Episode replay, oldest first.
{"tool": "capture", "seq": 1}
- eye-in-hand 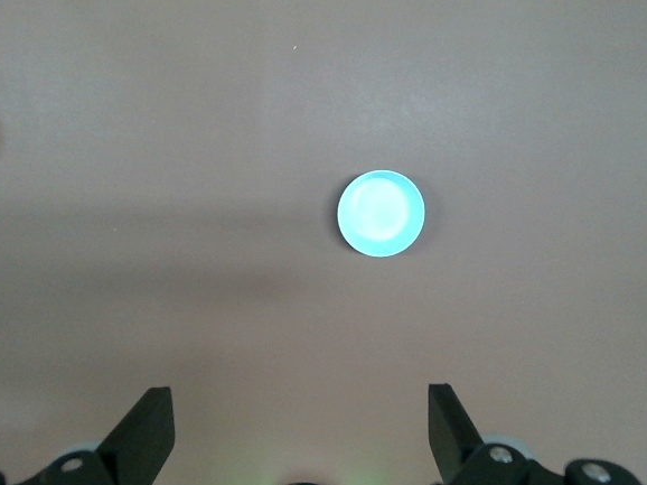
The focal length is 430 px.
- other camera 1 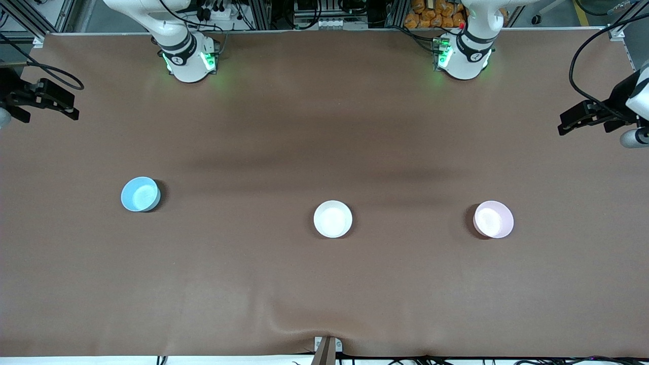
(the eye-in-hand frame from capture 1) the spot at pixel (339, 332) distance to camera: 68.2cm
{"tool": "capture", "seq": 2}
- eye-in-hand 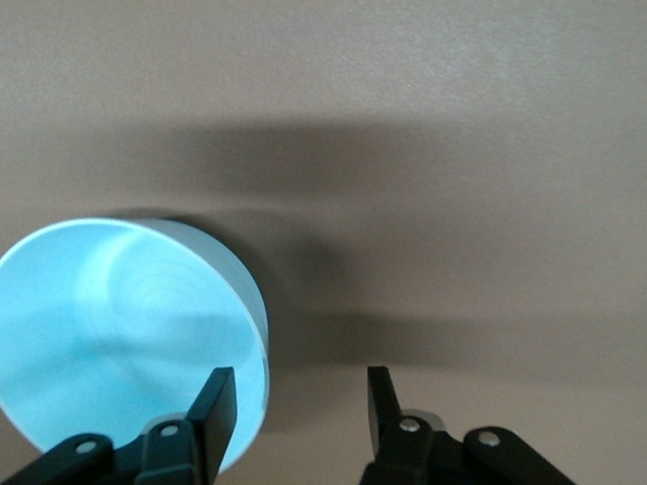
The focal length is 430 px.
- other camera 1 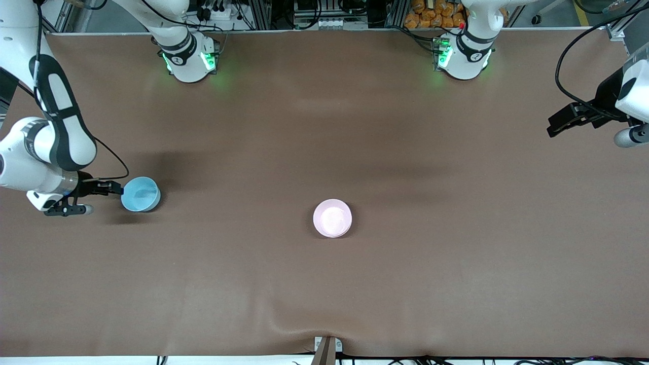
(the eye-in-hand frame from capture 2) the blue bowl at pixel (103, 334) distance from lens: 22.5cm
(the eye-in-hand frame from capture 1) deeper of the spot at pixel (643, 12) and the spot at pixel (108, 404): the spot at pixel (108, 404)
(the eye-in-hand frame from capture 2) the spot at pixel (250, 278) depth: 20.4cm
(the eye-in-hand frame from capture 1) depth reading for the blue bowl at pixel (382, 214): 63.8cm
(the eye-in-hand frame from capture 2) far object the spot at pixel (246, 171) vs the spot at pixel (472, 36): the spot at pixel (246, 171)
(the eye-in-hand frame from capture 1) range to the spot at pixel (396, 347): 68.7cm
